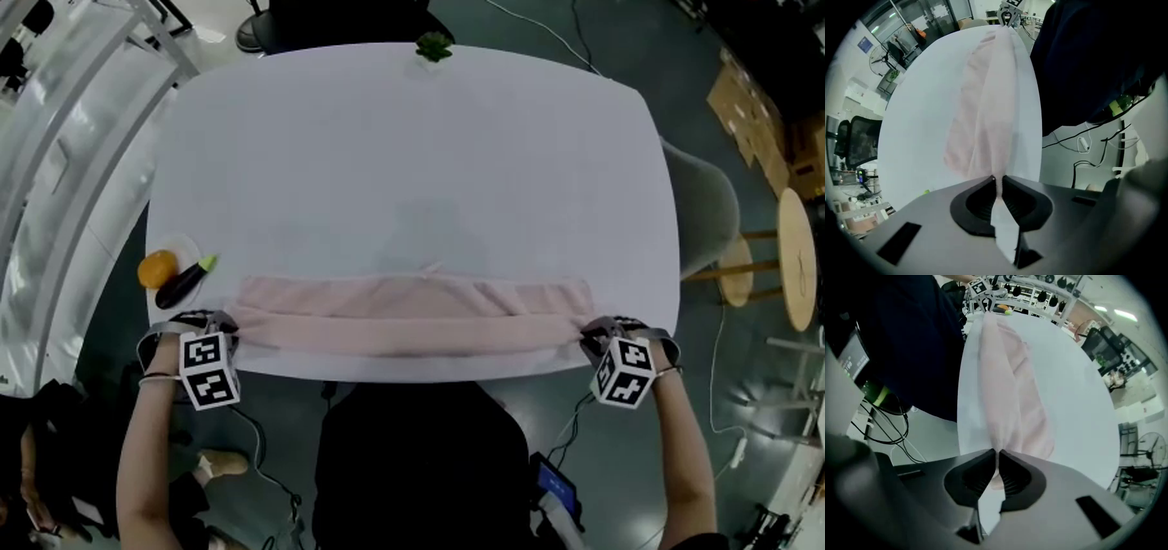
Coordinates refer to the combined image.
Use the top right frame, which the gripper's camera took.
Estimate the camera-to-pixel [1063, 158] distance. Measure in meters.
0.843
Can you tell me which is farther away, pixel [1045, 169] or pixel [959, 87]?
pixel [1045, 169]
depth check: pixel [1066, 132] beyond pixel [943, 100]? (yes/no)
yes
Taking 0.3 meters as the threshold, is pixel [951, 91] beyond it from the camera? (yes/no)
no
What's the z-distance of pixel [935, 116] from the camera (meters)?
0.167
